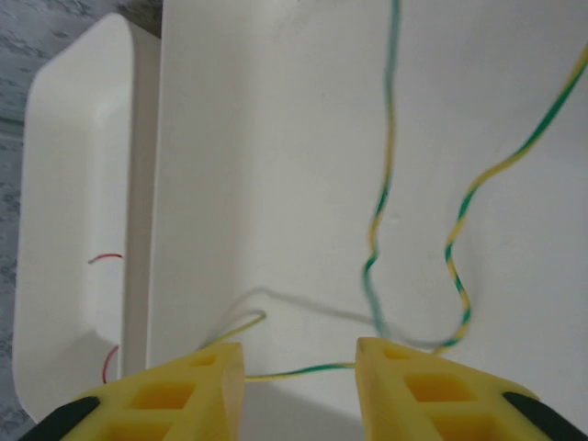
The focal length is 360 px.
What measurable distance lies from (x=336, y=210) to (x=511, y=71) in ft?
0.38

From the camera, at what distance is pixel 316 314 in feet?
0.77

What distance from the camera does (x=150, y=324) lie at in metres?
0.22

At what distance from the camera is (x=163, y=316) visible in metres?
0.23

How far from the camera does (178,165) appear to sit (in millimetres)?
232

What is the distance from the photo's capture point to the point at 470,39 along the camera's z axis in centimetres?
18.0

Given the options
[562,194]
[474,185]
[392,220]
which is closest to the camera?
[562,194]

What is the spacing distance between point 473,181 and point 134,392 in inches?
6.66

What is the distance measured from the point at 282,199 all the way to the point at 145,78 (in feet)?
0.44

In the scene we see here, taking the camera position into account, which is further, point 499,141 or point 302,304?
point 302,304

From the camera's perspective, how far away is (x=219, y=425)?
69 mm

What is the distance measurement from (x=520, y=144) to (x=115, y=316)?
0.43 metres

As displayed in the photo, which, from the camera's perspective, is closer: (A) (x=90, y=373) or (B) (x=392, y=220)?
(B) (x=392, y=220)

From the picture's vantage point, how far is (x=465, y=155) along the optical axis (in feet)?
0.59

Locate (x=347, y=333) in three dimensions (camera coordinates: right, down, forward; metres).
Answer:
(0.032, 0.069, 0.218)

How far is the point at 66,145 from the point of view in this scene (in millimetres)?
436

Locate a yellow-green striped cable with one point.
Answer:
(457, 229)

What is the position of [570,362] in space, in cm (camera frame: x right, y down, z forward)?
(11.6, 6.0, 15.0)
